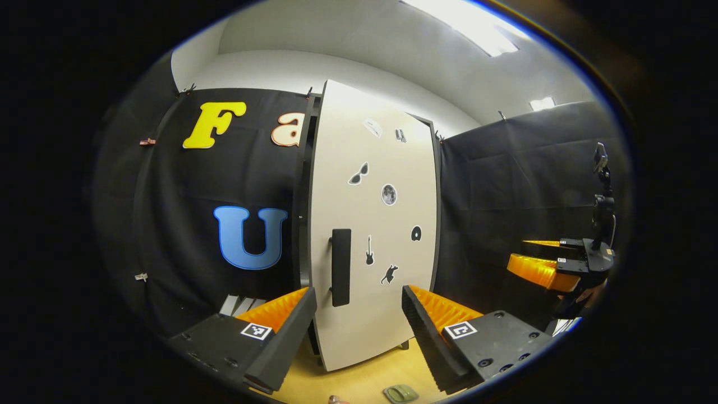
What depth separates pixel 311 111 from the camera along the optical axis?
0.39 meters

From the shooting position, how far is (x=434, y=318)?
0.09 metres

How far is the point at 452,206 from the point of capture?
3.689ft

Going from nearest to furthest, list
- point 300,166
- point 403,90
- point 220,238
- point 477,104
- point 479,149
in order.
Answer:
point 300,166, point 220,238, point 479,149, point 403,90, point 477,104

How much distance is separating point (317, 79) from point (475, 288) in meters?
1.89

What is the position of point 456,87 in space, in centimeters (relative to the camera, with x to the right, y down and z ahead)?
(112.5, -150.1, 138.8)

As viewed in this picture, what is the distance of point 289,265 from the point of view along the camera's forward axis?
2.398ft

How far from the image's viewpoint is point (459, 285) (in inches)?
36.69

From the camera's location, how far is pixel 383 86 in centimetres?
124.0

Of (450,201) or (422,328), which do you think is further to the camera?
(450,201)

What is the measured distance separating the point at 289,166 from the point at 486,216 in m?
1.15

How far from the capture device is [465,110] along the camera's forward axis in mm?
1787

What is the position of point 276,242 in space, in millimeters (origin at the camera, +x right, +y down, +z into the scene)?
(-356, 192, 718)

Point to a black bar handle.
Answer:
(341, 266)

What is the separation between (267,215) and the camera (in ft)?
2.34

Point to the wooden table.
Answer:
(359, 381)

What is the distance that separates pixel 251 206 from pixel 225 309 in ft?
1.62

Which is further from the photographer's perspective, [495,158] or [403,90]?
[403,90]

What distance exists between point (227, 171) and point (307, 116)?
0.52 metres
